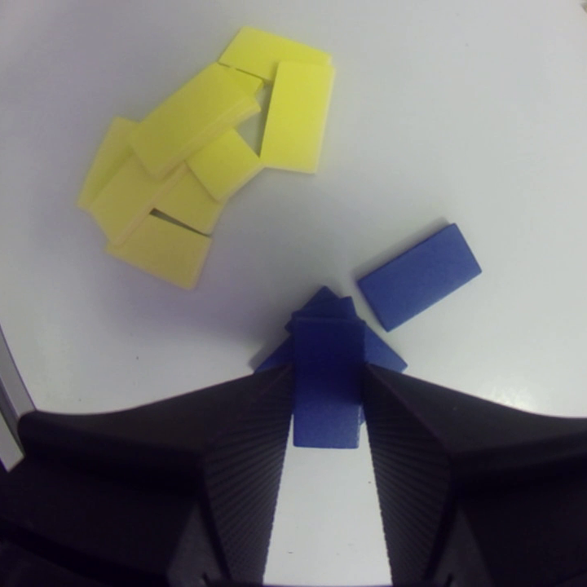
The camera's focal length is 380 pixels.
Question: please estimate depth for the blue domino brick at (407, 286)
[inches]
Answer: 5.1 inches

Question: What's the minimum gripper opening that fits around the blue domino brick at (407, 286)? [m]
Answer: 0.021 meters

